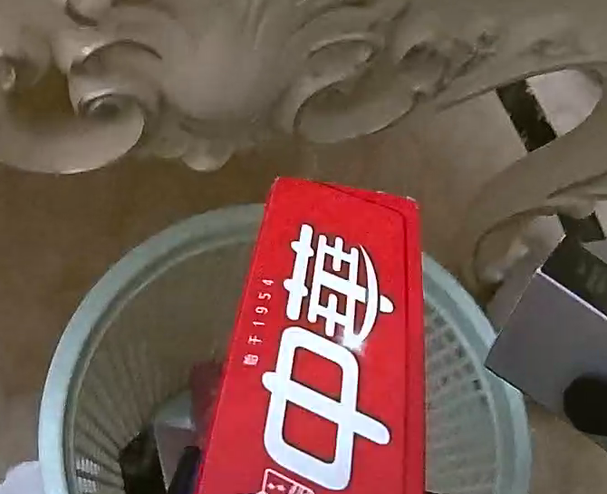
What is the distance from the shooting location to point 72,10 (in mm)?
152

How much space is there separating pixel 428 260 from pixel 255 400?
0.241 metres

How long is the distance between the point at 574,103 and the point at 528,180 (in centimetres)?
54.0

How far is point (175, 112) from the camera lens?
20.7 cm

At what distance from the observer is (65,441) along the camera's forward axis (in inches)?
8.44

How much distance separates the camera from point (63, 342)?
0.753 ft

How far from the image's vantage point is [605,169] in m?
0.402

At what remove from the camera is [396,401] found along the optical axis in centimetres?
8.9

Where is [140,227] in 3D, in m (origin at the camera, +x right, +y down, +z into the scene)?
(-0.155, -0.021, 0.518)

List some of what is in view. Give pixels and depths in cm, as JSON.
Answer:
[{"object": "carved table", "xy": [130, 39], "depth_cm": 17.1}, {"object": "basket", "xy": [510, 454], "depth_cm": 27.8}, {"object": "long box", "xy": [319, 410], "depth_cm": 8.6}]

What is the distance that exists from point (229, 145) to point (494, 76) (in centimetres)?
14.3

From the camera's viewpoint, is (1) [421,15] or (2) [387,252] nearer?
(2) [387,252]

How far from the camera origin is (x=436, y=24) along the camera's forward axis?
0.710 ft

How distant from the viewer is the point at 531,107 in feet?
2.694

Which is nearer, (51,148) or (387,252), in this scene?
(387,252)

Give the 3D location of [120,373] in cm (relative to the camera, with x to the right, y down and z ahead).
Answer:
(-10.0, 6.7, 28.6)

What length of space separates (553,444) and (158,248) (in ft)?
1.436

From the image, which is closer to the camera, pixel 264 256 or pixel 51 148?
pixel 264 256
